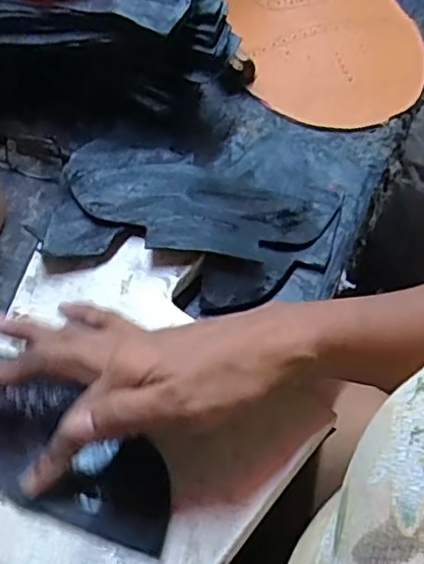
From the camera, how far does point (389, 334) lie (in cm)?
35.4

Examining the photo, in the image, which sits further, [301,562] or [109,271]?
[109,271]

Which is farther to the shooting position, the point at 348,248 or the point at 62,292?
the point at 348,248

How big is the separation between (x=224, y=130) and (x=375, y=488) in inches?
15.30

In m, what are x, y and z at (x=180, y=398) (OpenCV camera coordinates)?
(-0.015, 0.055, 0.299)

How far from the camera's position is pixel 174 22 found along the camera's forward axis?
0.476 meters

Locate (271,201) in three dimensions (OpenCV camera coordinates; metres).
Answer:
(0.046, -0.061, 0.491)

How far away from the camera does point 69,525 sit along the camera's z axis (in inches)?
13.06

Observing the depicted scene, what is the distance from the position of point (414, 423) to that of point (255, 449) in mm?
136

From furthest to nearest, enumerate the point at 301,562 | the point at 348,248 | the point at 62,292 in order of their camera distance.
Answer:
the point at 348,248 > the point at 62,292 > the point at 301,562

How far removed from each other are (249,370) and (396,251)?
913 millimetres

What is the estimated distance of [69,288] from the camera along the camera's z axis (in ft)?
1.409

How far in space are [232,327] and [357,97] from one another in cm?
31.4

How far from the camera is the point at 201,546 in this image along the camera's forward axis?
1.069ft

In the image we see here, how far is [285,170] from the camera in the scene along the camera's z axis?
52.3 cm

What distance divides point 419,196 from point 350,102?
70.6cm

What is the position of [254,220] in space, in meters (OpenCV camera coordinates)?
(0.032, -0.045, 0.468)

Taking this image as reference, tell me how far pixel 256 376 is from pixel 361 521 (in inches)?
3.98

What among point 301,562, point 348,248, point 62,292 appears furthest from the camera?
point 348,248

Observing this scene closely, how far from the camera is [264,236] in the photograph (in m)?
0.459

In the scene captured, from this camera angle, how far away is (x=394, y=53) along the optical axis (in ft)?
1.974

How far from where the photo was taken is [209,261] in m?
0.444
